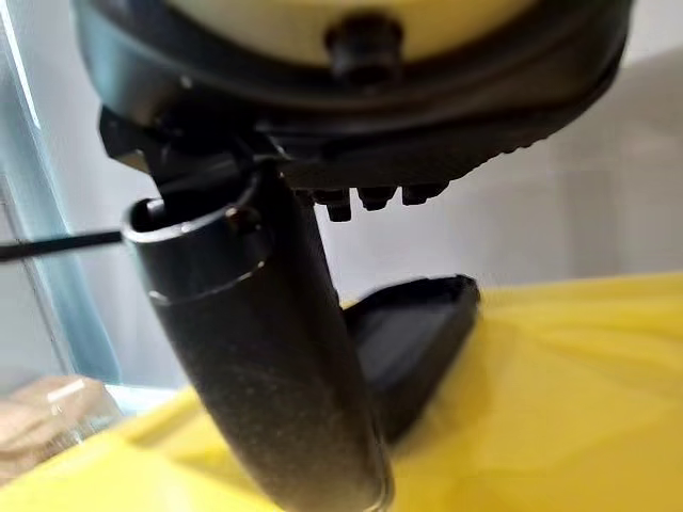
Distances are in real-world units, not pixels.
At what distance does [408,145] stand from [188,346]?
0.183 feet

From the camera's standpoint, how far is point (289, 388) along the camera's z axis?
2.52 inches

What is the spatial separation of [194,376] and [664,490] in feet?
0.498

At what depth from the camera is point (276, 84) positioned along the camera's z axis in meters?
0.048

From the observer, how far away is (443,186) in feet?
0.308

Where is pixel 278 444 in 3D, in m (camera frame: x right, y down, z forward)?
(-0.014, 0.039, 0.069)

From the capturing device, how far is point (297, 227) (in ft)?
0.195

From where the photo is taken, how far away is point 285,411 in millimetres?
66

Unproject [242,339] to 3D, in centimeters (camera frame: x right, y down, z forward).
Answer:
(-1.8, 1.4, 5.9)

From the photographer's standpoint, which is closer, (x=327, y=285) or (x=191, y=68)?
(x=191, y=68)

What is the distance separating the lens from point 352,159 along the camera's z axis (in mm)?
66

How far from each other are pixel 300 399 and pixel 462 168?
0.062m

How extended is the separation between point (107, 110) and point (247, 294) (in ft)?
0.128

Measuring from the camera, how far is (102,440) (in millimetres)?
240

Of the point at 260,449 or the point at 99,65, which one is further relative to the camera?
the point at 260,449

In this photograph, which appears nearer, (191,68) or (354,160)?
(191,68)

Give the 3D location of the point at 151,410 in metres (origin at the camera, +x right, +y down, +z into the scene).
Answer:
(-0.161, 0.123, 0.273)

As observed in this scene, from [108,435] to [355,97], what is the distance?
0.308 meters

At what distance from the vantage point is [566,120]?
0.187ft

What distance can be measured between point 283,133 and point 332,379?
0.158 feet

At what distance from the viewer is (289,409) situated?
0.216ft
